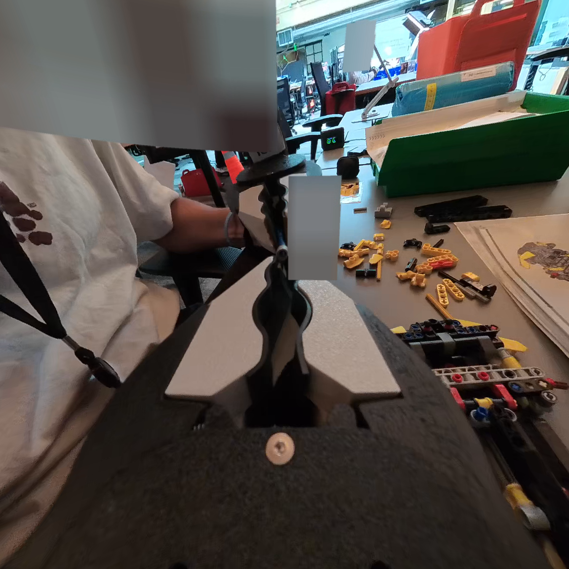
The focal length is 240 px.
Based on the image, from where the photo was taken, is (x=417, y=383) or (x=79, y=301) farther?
(x=79, y=301)

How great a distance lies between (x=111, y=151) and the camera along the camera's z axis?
0.313 metres

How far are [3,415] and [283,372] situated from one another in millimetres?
213

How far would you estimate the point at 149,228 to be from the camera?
0.396 metres

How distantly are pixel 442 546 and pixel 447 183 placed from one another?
51.2cm

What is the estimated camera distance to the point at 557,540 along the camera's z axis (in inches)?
4.12

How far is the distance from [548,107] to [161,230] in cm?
71.1

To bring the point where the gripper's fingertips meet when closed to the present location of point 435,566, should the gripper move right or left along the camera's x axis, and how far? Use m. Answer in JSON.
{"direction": "right", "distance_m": 0.024}

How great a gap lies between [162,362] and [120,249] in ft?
0.983

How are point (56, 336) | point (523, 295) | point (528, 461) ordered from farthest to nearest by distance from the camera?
point (523, 295) > point (56, 336) > point (528, 461)

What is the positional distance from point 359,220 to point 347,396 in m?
0.390

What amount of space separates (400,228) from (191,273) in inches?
14.01

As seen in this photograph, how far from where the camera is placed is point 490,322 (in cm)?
21.9

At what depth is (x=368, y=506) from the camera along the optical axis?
1.65 inches

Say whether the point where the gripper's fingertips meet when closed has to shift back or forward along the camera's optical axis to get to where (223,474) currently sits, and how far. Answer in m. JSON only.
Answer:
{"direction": "back", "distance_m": 0.106}

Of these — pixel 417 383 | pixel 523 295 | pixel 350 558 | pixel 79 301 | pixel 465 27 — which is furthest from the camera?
pixel 465 27

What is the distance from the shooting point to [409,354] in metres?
0.075

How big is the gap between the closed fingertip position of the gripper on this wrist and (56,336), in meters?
0.206

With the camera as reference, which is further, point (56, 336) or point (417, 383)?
point (56, 336)

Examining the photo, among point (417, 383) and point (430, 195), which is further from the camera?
point (430, 195)

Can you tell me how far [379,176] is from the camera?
0.428 m

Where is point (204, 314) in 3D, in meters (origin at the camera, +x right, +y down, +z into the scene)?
(-0.030, 0.011, 0.091)

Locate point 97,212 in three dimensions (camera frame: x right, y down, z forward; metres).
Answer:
(-0.216, -0.083, 0.275)

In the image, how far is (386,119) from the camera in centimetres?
52.9

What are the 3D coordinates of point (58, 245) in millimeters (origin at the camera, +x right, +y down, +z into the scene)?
(-213, -37, 225)

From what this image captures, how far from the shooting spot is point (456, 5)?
4.259 m

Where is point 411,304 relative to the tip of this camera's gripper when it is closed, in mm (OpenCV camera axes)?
(135, 36, 100)
